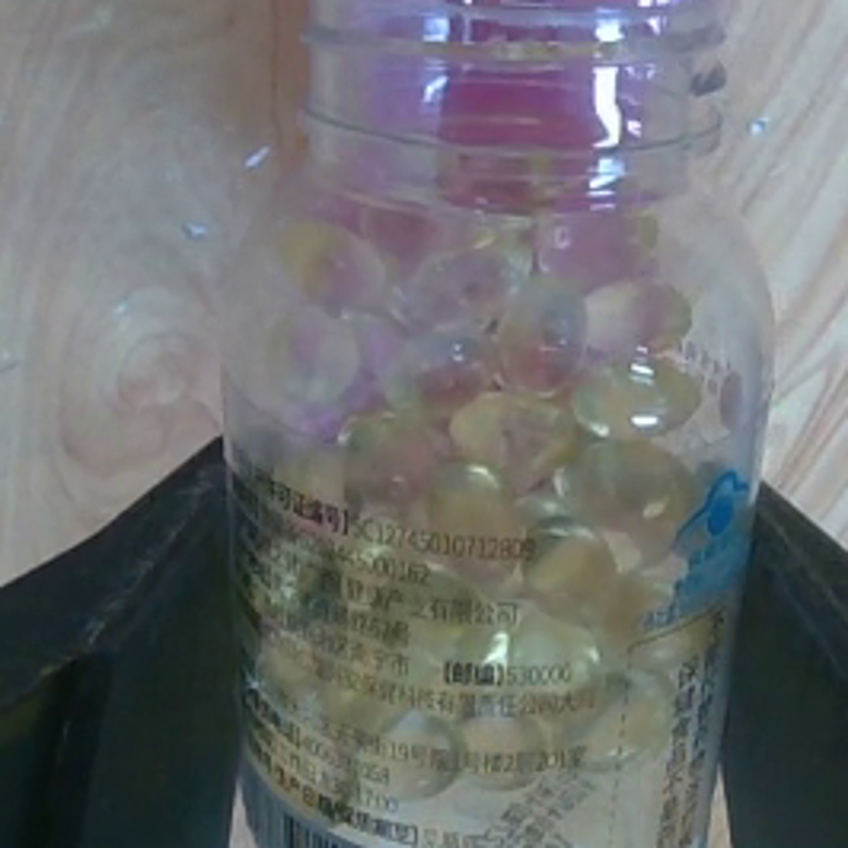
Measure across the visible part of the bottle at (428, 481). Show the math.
Actual span ≈ 4.8 cm
Endpoints: (231, 481), (753, 481)
Span in the image = 753 - 231 = 522 px
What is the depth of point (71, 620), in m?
0.090
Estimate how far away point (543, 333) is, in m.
0.102
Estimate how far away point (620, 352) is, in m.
0.103
